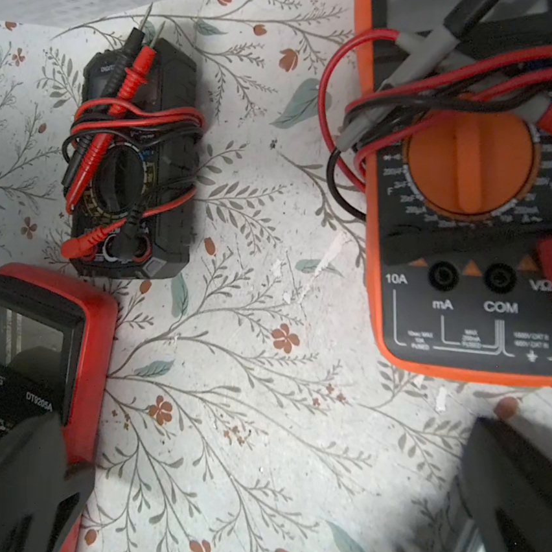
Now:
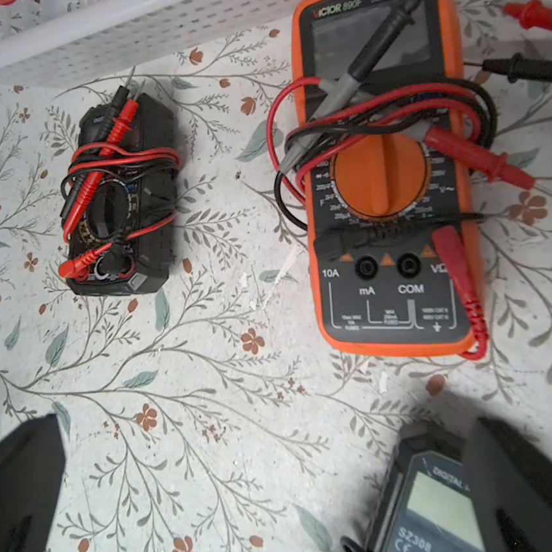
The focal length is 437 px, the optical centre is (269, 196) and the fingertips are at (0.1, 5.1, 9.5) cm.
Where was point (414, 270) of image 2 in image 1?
[507, 285]
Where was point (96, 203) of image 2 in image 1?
[104, 170]
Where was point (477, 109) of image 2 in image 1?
out of view
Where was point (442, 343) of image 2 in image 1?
[537, 375]
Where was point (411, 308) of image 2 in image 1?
[499, 330]
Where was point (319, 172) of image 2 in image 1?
[387, 152]
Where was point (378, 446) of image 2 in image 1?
[430, 469]
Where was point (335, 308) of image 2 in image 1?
[400, 321]
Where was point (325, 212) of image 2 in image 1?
[393, 204]
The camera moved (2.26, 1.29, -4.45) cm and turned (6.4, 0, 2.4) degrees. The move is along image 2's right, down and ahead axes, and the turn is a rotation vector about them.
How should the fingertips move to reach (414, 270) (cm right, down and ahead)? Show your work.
Match in image 1: (507, 285)
Lens distortion: small
With the camera's turn undone = (507, 285) rotated by (-6.4, 0, -2.4) degrees = (518, 327)
Shift in x = 518 − 414 = 104 px
Pixels from centre = 518 − 269 = 249 px
Depth = (focal length × move right − pixels from centre × move ahead) ÷ shift = (437 × 2.26 − 249 × (-4.45)) ÷ 104 = (987.62 − (-1108.05)) ÷ 104 = 2095.67 ÷ 104 = 20.2 cm
Right of the camera ≈ 6.8 cm
Down from the camera ≈ 3.2 cm
Offset = (right, down, depth) − fingertips = (6.8, 3.2, 20.2) − (0.1, 5.1, 9.5) = (6.7, -1.9, 10.7) cm
Is that point where the fingertips would close? no
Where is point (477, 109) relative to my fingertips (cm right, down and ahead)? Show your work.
Match in image 1: out of view, so can't triangulate
Estimated depth ≈ 20.3 cm
Right of the camera ≈ 9.7 cm
Down from the camera ≈ -3.8 cm
Offset = (right, down, depth) − fingertips = (9.7, -3.8, 20.3) − (0.1, 5.1, 9.5) = (9.6, -8.9, 10.8) cm
Is that point where the fingertips would close? no
